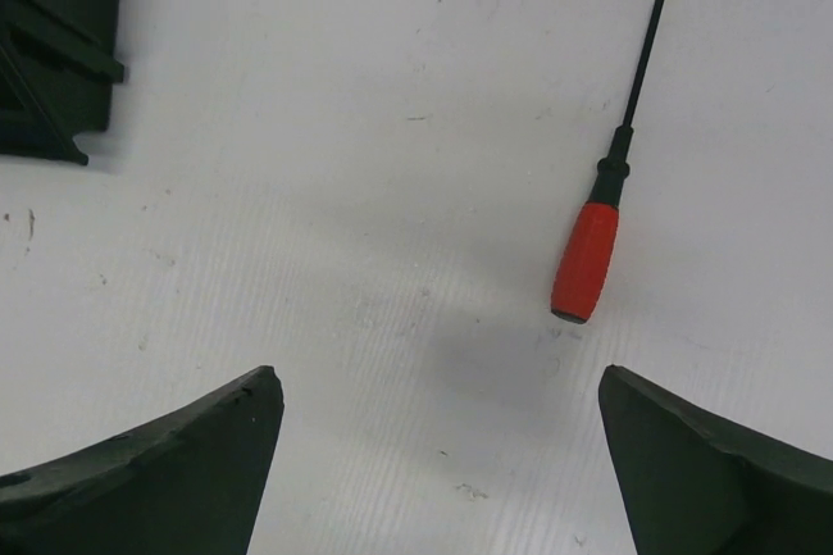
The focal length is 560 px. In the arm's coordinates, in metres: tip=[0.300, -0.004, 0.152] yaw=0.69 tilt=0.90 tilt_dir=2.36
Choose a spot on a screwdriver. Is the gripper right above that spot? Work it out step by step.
Screwdriver: pixel (587, 255)
Where the gripper would land: (477, 350)
Error right in the image ~ 0.053 m
Error up in the image ~ 0.046 m
Image right, in the arm's axes = (cos(yaw), sin(yaw)) = (cos(0.69), sin(0.69)) = (0.771, 0.637)
Image up, in the arm's axes = (-sin(yaw), cos(yaw)) = (-0.637, 0.771)
Move = error right * image right + error up * image up = 0.053 * (0.771, 0.637) + 0.046 * (-0.637, 0.771) = (0.012, 0.069) m
Goal = tip + move = (0.300, -0.004) + (0.012, 0.069) = (0.312, 0.065) m
Distance to move = sqrt(0.012**2 + 0.069**2) = 0.070 m
Lined up (within 0.02 m)? 0.070 >= 0.02, so no
